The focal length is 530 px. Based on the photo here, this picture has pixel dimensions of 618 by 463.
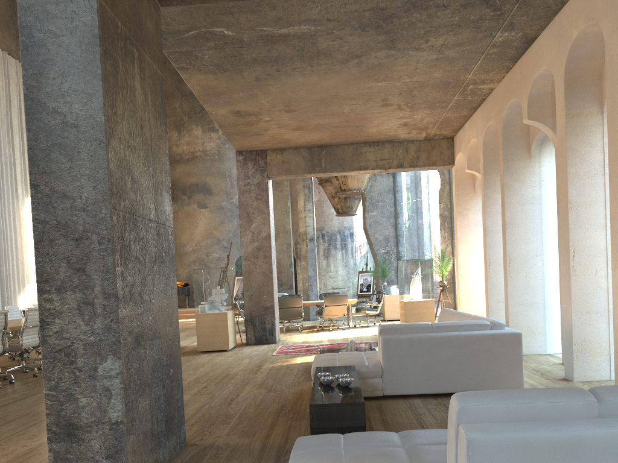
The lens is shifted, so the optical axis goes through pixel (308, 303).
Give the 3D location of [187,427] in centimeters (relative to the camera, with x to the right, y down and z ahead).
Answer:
(-104, 106, 453)

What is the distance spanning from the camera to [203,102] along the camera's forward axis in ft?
25.1

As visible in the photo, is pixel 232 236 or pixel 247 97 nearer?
pixel 247 97

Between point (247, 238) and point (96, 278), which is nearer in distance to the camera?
point (96, 278)

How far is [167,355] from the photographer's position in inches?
145

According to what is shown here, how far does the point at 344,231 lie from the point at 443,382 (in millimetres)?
19211

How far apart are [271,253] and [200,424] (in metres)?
6.27

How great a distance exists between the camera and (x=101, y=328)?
288 cm

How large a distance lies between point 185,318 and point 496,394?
67.4 ft

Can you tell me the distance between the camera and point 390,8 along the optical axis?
525 centimetres

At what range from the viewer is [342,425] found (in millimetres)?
3519

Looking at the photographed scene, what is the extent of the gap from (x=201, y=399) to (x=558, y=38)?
5332 millimetres

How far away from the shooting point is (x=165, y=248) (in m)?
3.74

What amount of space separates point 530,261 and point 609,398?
5.99 meters

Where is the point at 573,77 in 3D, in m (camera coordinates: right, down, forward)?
(2.72, -2.32, 5.45)

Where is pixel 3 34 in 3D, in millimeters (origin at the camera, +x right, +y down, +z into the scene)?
(-9430, -8291, 16362)

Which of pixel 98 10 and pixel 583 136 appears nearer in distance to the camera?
pixel 98 10

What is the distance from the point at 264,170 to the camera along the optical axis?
1047cm

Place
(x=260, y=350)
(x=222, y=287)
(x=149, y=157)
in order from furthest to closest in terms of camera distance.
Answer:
(x=222, y=287) → (x=260, y=350) → (x=149, y=157)

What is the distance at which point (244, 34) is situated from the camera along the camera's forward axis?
5639mm

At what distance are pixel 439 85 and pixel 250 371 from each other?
479 centimetres

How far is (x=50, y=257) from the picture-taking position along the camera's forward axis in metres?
2.88

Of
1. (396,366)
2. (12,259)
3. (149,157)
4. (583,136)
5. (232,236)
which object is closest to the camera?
(149,157)
